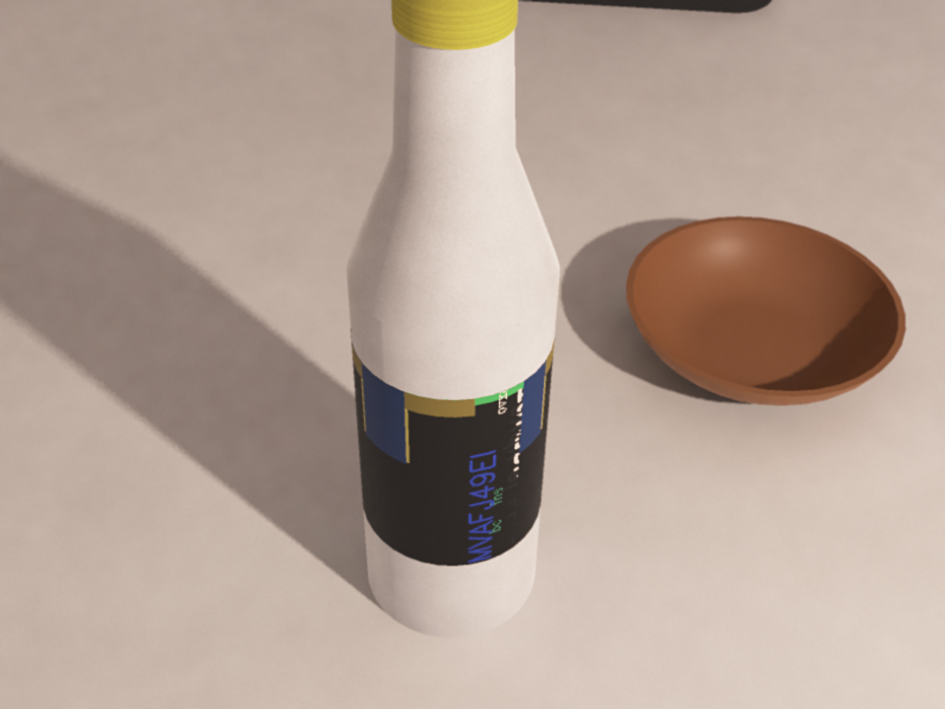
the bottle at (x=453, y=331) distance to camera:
0.321 metres
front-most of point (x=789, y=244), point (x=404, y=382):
point (x=404, y=382)
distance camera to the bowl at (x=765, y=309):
0.538 metres
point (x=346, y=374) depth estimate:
0.509 metres
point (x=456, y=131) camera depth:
0.295 metres
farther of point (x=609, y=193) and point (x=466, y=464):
point (x=609, y=193)
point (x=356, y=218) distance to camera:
0.589 metres
